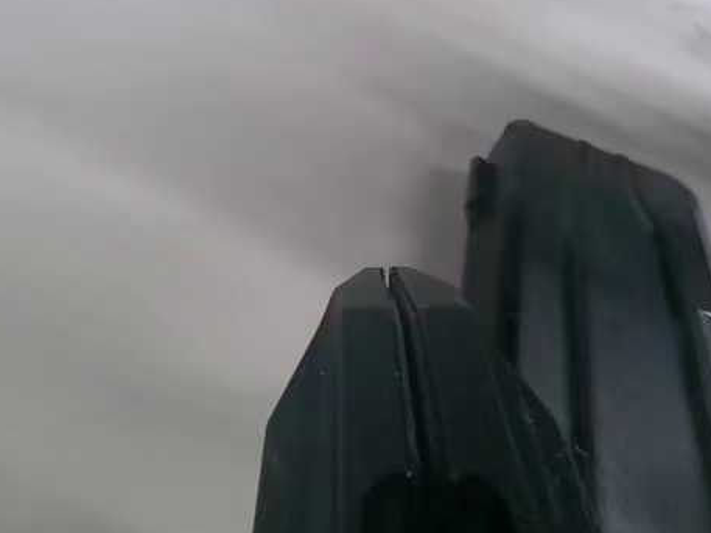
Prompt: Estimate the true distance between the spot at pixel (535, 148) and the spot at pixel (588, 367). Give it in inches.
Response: roughly 3.5 inches

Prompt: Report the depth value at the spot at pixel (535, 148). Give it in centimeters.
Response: roughly 22.0 centimeters

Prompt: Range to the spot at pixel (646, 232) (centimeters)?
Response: roughly 20.9 centimeters

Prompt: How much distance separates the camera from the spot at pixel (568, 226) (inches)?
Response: roughly 7.8 inches

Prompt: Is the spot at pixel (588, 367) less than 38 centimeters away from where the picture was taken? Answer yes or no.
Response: yes

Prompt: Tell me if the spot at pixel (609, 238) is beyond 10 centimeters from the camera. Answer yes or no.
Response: yes

